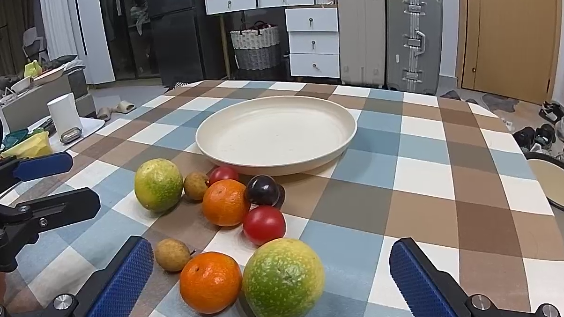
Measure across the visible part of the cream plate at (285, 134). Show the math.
Actual size: about 19.7 cm
Edge pixels: (196, 135), (353, 135)
Apparent size = 353 - 196 = 157 px
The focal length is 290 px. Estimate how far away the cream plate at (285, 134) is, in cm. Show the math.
Depth = focal length * actual size / apparent size = 290 * 19.7 / 157 = 36.4 cm
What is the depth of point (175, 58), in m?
2.439
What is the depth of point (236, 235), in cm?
23.7
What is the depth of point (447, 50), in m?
2.090
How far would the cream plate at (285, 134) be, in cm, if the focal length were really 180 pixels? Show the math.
Depth = focal length * actual size / apparent size = 180 * 19.7 / 157 = 22.6 cm
